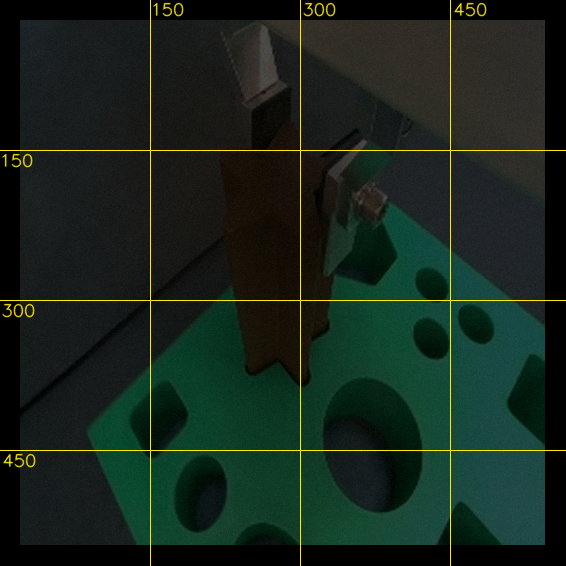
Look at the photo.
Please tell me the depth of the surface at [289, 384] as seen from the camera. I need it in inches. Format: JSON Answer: {"answer_in": 7}
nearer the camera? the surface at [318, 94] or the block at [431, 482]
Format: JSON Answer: {"answer": "block at [431, 482]"}
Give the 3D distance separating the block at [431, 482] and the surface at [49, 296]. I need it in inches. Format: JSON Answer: {"answer_in": 11}
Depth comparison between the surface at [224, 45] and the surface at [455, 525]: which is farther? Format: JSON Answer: {"answer": "surface at [455, 525]"}
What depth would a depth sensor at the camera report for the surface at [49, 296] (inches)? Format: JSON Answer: {"answer_in": 9}
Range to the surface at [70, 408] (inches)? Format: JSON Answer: {"answer_in": 9}
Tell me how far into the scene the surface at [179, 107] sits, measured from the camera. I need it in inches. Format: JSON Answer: {"answer_in": 11}
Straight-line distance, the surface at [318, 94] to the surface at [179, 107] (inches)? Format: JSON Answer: {"answer_in": 6}
